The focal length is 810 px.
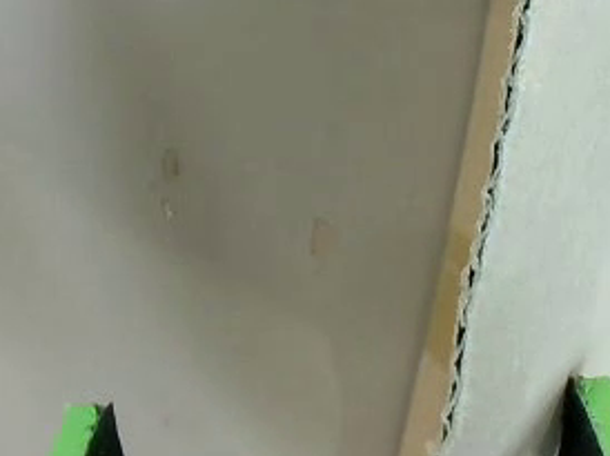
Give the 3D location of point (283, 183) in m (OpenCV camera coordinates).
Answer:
(-0.007, -0.015, 0.269)

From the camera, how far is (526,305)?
117 millimetres

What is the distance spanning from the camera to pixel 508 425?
0.413 ft

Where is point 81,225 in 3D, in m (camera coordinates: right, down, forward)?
(-0.072, 0.000, 0.254)

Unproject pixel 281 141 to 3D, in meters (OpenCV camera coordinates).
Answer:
(-0.008, -0.028, 0.265)

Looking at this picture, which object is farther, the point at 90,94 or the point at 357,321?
the point at 357,321

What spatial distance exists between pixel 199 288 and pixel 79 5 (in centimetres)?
10.1

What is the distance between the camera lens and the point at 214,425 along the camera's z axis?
28.7 centimetres

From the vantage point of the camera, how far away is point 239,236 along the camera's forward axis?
0.886 feet

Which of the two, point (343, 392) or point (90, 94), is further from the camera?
point (343, 392)

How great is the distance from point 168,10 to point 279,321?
4.46 inches

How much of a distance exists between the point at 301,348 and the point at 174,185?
0.076m

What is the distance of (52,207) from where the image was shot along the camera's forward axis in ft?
0.820

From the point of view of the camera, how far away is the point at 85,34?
0.238 m

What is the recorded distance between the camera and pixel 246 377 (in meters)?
0.285

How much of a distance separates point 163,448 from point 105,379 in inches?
1.39

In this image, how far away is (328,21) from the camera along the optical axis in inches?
10.17

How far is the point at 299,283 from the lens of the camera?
28.1cm

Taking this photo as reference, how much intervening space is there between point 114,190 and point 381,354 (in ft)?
0.380

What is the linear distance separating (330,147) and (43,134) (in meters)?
0.094
